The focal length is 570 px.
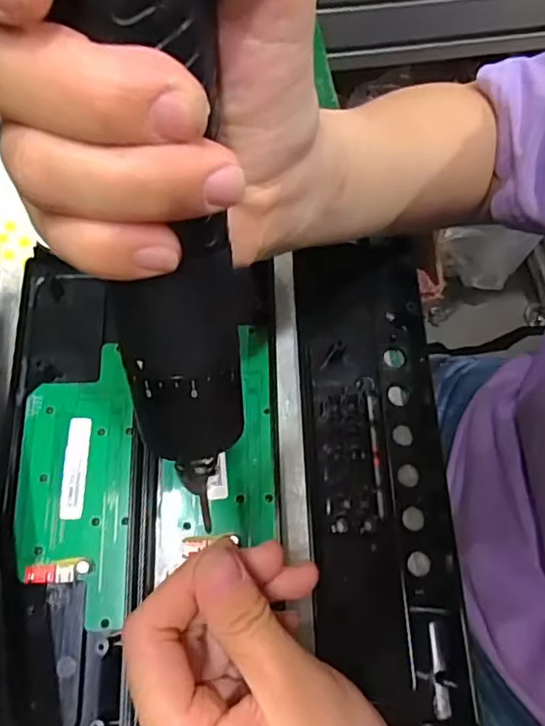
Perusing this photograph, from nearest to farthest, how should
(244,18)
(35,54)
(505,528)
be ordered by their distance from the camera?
(35,54), (244,18), (505,528)

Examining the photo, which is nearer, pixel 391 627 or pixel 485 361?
pixel 391 627

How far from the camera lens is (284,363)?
0.312 metres

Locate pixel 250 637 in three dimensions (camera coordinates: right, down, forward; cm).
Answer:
(-0.7, 8.9, 18.2)

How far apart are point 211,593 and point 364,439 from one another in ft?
0.451

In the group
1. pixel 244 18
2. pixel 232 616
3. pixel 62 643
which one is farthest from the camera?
pixel 62 643

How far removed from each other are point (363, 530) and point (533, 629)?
0.521 ft

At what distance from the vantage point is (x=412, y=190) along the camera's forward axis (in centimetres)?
26.1

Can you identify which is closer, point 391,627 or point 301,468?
point 391,627

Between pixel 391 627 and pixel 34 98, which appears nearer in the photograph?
pixel 34 98

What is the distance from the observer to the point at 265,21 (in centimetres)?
13.2

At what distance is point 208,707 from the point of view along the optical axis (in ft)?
0.559

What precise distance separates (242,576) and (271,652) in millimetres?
25

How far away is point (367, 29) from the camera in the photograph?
47.3 cm

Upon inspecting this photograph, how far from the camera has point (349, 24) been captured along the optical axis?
0.467 metres

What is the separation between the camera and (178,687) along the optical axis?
6.67 inches

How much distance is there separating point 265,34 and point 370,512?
21.9 cm

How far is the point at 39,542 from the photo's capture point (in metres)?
0.265

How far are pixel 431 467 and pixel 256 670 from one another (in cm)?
15.8

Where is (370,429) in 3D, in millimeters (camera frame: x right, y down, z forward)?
(52, 36, 300)

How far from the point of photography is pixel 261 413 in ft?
0.957

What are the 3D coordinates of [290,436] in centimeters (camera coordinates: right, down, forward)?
(0.9, 3.9, 29.7)

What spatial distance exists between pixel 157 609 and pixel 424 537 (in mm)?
151
